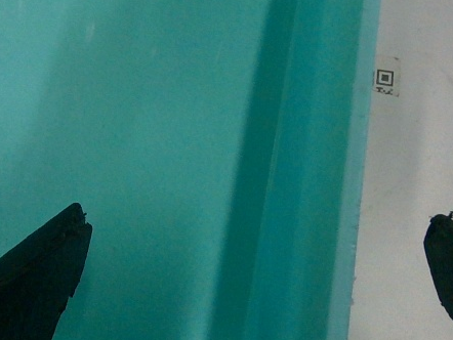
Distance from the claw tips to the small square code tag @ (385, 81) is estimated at 5 inches.
